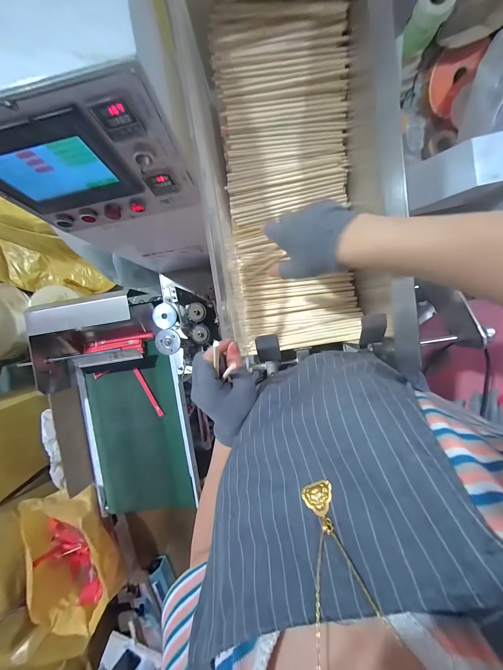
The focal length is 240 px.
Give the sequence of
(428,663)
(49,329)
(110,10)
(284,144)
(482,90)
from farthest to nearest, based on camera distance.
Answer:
(482,90) > (49,329) > (284,144) > (110,10) > (428,663)

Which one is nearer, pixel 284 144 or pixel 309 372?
pixel 309 372

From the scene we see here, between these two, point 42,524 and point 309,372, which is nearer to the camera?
point 309,372

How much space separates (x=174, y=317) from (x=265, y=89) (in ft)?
2.047

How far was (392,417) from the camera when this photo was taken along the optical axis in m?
0.184

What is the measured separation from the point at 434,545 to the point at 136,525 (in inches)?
54.77

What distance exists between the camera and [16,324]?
1457 mm

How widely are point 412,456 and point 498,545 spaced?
4.8 centimetres

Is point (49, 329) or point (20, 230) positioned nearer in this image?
point (49, 329)

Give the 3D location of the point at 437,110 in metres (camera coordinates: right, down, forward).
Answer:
(1.016, -1.229, 1.331)

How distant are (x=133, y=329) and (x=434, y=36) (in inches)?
74.00

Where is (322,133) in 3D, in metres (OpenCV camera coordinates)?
(0.119, -0.336, 0.406)

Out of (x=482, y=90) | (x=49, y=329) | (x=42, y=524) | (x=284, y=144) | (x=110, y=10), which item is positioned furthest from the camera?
(x=482, y=90)

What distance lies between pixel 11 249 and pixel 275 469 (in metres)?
2.050

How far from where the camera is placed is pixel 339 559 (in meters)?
0.151

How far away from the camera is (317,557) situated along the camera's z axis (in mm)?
156

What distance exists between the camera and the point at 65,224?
1.550ft

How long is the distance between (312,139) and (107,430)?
118.2 centimetres

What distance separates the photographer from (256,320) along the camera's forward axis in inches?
17.08

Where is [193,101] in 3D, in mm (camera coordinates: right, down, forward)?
(-73, -294, 307)

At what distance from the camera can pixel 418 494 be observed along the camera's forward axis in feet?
0.462

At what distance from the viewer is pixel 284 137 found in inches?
16.15

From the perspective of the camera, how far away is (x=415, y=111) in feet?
4.432
